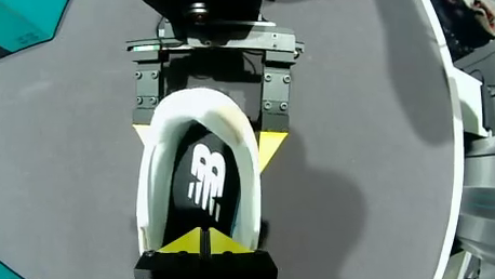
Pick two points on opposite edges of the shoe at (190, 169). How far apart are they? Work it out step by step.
True size ≈ 7.4 cm
Edge pixels: (140, 171), (259, 167)
Apparent size = √((259 - 140)² + (171 - 167)²) = 119 px
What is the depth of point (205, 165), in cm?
18.1
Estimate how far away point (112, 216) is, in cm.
22.7
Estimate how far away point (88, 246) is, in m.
0.23
